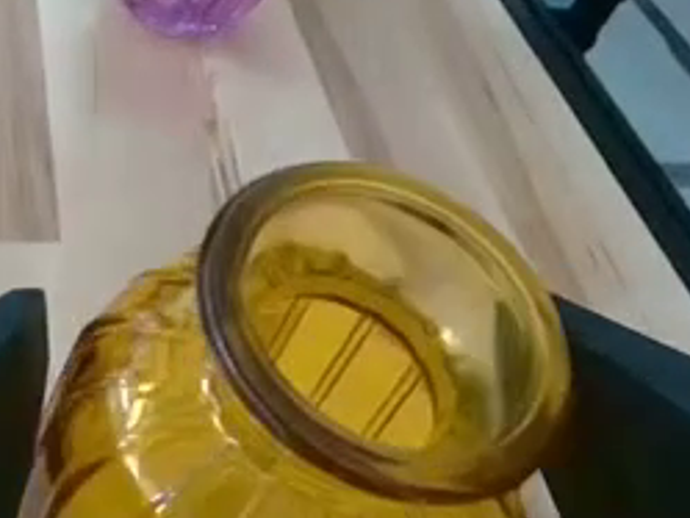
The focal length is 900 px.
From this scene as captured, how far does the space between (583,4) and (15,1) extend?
0.453 m

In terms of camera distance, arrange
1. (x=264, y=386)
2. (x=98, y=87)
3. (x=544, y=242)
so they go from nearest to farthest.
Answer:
(x=264, y=386), (x=98, y=87), (x=544, y=242)

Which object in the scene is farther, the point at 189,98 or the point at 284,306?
the point at 189,98

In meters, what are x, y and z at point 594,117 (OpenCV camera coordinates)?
(0.086, -0.051, 0.329)

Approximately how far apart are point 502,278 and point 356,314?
1.6 centimetres

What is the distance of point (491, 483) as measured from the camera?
84 millimetres

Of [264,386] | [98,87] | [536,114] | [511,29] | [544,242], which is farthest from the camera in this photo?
[511,29]

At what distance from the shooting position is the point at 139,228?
22.4 cm

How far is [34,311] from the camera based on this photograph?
9.7cm

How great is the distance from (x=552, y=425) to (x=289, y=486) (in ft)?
0.086

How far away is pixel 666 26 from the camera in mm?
2383

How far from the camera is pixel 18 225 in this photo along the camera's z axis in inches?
8.26

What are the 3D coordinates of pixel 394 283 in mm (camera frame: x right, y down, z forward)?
(5, 3, 101)

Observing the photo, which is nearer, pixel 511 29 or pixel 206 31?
pixel 206 31

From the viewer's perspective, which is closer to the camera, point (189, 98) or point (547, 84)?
point (189, 98)

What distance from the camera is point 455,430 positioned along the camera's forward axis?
0.091m

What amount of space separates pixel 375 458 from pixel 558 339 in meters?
0.027

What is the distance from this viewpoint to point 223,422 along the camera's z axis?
0.269 feet

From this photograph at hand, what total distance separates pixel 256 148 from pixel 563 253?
0.313ft

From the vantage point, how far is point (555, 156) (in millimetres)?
306

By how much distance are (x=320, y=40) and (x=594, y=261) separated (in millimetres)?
113

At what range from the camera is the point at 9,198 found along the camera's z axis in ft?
0.703

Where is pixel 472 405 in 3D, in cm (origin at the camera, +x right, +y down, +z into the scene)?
(1.2, 1.4, 9.3)
